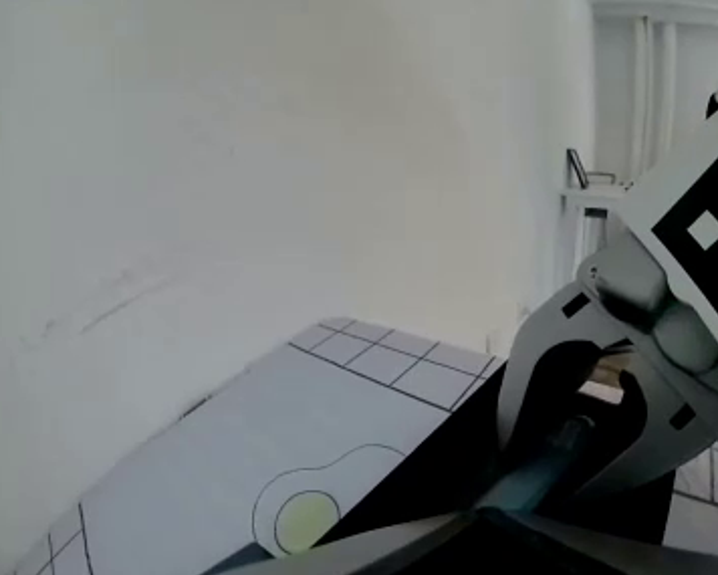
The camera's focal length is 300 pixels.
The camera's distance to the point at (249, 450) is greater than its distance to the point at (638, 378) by 15.9 cm.
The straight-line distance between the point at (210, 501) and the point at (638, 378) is 28.7 cm.
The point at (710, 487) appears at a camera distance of 7.5 cm.
